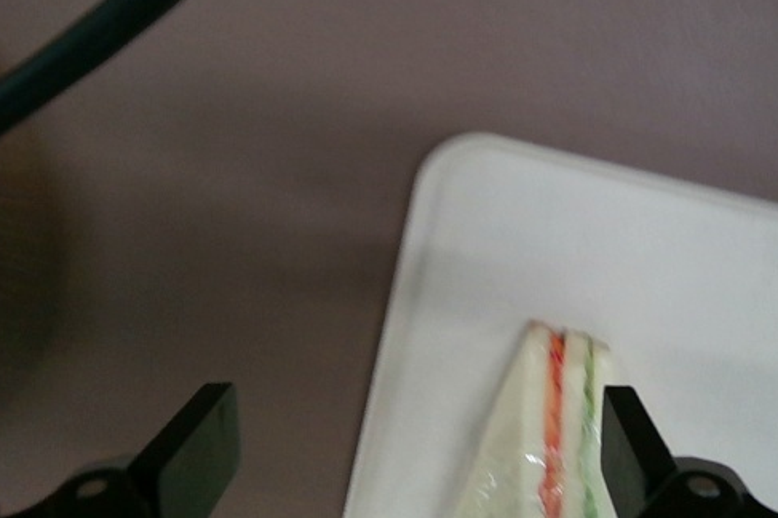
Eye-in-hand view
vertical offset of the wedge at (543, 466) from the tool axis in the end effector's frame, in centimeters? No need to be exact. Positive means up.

-12

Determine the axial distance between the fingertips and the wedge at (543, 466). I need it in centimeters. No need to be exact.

15

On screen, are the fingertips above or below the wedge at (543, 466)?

above

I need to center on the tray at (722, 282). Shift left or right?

right

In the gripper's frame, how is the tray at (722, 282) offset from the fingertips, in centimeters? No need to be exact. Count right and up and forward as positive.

(14, -2, 16)

